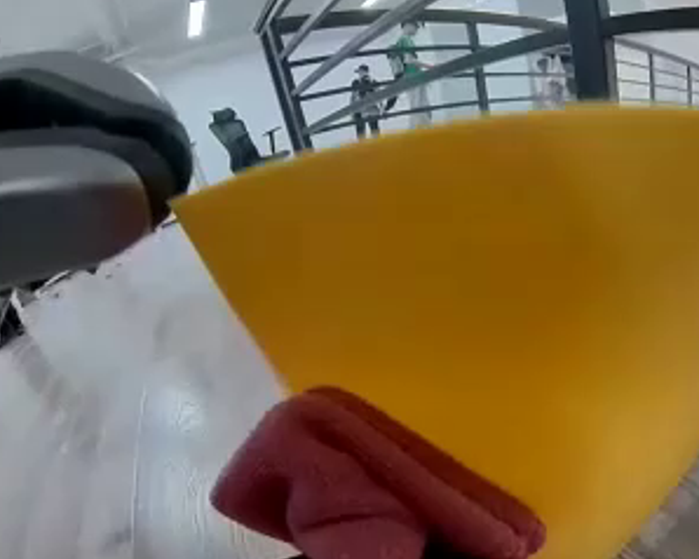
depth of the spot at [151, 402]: 24.2 in
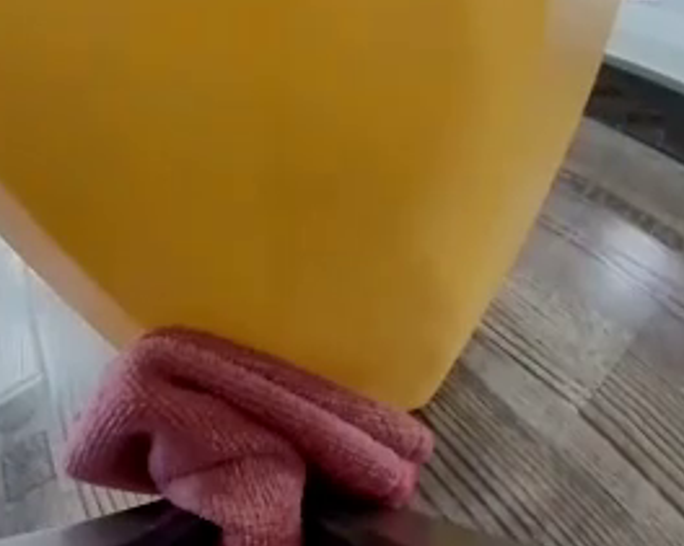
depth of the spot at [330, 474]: 3.6 in
